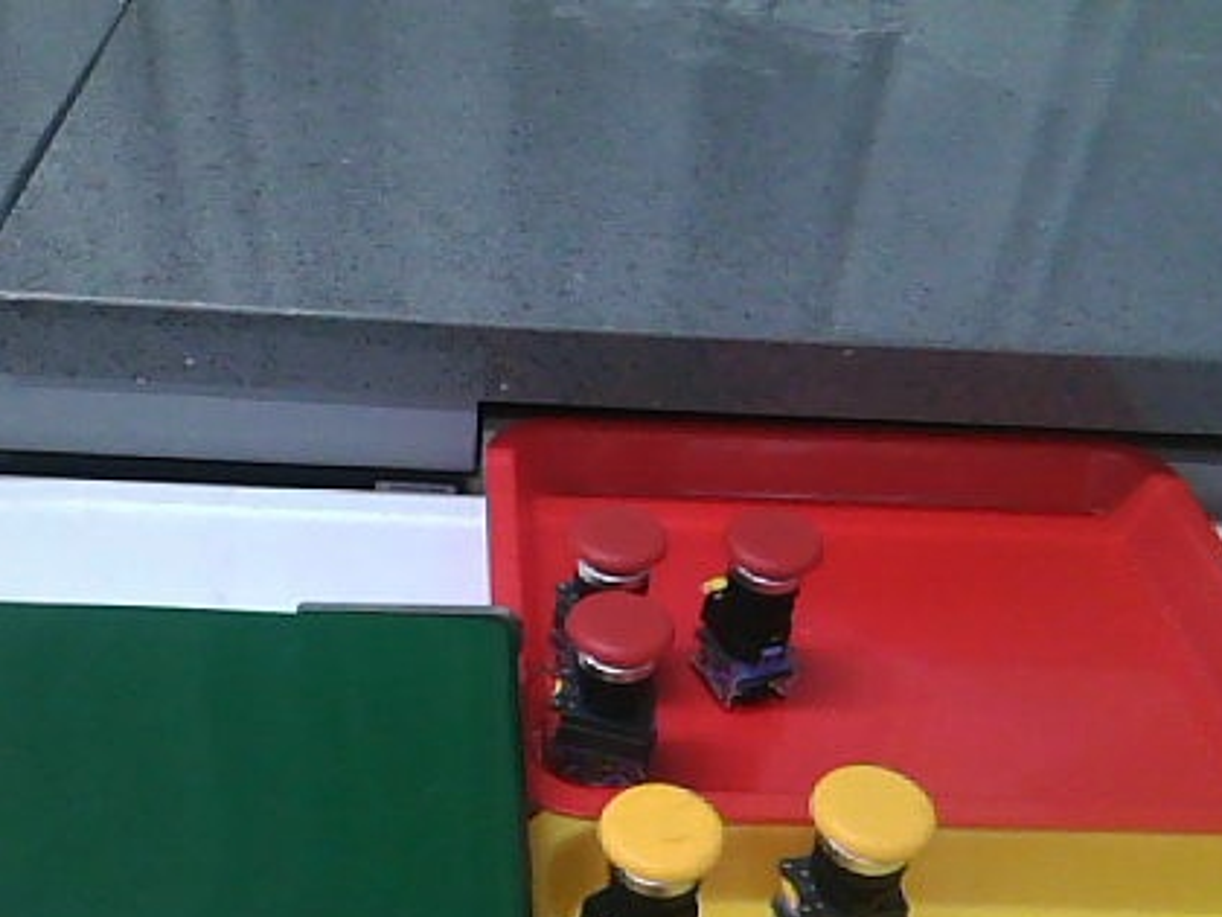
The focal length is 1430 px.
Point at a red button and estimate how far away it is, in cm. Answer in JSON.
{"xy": [615, 627], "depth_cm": 49.5}
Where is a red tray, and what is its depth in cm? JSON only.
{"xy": [1028, 627], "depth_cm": 62.7}
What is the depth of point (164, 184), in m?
0.694
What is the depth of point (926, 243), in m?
0.704
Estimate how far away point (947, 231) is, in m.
0.715
